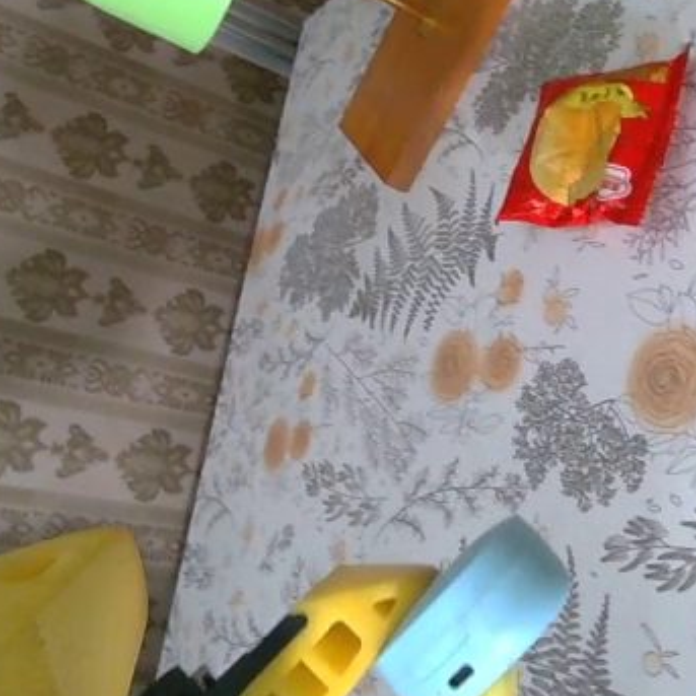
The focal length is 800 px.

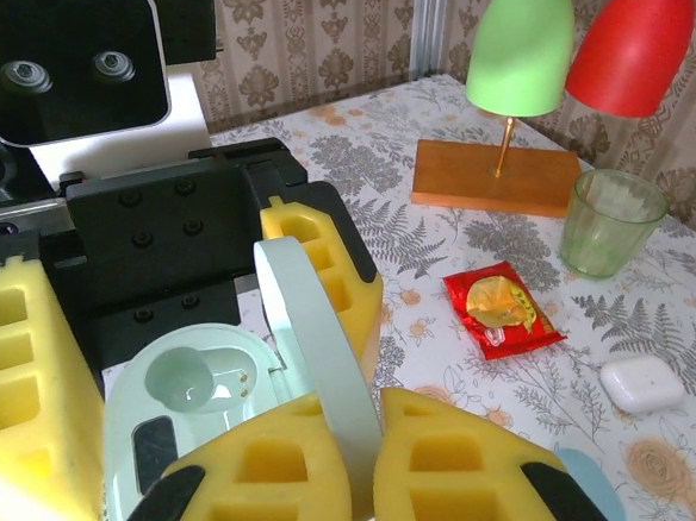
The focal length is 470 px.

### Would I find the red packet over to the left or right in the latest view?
Right

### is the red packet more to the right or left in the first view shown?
Right

